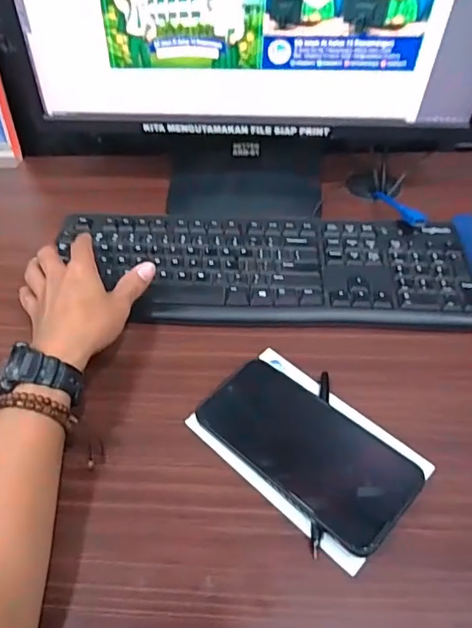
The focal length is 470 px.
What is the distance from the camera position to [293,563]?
0.322 meters

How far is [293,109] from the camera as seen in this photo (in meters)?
0.554

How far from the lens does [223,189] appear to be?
0.602 metres

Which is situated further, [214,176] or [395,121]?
[214,176]

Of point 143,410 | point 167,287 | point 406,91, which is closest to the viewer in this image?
point 143,410

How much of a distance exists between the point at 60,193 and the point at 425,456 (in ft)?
1.981

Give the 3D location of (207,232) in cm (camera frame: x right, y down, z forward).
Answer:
(-3.3, -9.0, 52.3)

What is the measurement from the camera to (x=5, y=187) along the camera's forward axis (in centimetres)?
67.9

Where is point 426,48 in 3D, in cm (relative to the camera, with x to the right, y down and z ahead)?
(18.6, -26.1, 49.3)

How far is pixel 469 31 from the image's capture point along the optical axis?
481mm

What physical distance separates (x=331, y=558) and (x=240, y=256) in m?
0.293

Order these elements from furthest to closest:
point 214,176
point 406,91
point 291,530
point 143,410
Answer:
point 214,176 → point 406,91 → point 143,410 → point 291,530

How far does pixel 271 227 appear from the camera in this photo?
530 millimetres

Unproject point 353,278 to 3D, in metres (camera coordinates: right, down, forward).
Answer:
(0.115, -0.034, 0.479)

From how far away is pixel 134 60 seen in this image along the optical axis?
1.659ft

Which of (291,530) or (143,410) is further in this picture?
(143,410)

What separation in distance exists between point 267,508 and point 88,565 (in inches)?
5.24

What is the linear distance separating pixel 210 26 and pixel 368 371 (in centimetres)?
37.2

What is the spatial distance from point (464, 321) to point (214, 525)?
0.974 feet

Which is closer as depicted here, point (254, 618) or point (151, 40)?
point (254, 618)

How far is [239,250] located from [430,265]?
0.630 feet

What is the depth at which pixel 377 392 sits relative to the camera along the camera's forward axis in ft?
1.344

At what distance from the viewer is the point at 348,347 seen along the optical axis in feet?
1.443
